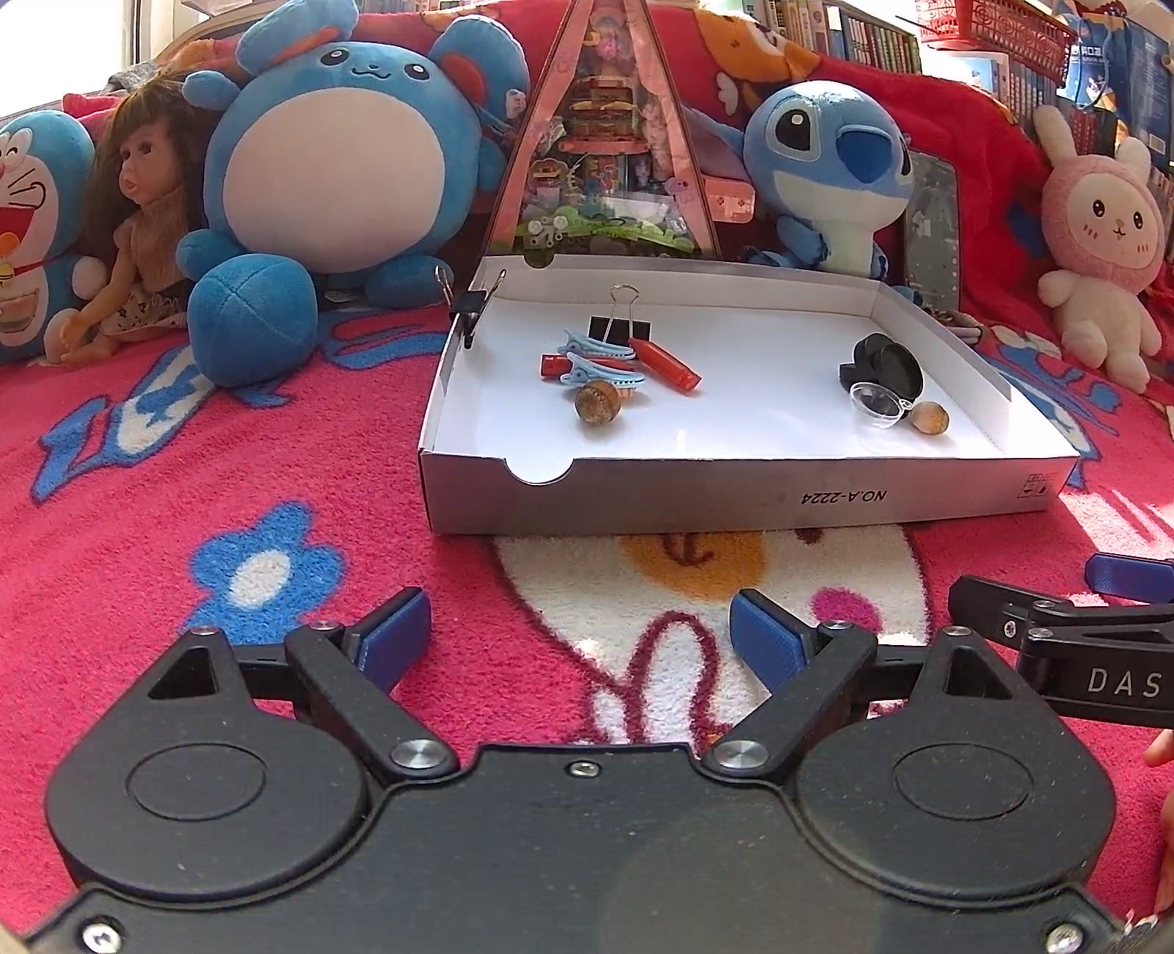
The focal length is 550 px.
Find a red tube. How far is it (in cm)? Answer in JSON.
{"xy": [650, 356], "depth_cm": 27.2}
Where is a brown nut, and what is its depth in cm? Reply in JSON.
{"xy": [596, 402], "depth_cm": 22.9}
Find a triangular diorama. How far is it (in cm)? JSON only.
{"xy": [605, 173], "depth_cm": 34.9}
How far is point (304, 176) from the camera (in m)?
0.27
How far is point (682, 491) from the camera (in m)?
0.18
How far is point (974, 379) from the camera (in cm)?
26.8
